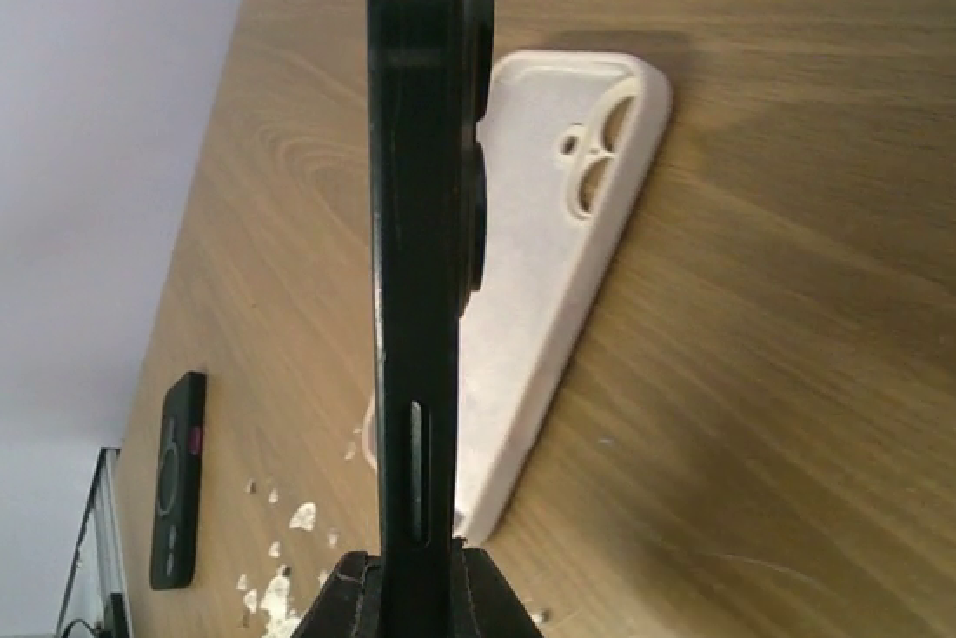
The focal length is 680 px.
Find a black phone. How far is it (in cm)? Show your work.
Position in the image: (185, 404)
Opposite edges: (171, 589), (184, 375)
Apparent span = sqrt((184 - 171)**2 + (589 - 375)**2) = 214 px
Actual span ~ 14.8 cm
Depth = focal length * actual span / apparent span = 680 * 14.8 / 214 = 47.0 cm
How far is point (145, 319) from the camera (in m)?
0.733
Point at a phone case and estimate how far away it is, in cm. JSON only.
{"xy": [574, 124], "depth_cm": 20.4}
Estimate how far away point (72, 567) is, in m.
0.842
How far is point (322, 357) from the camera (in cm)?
33.2
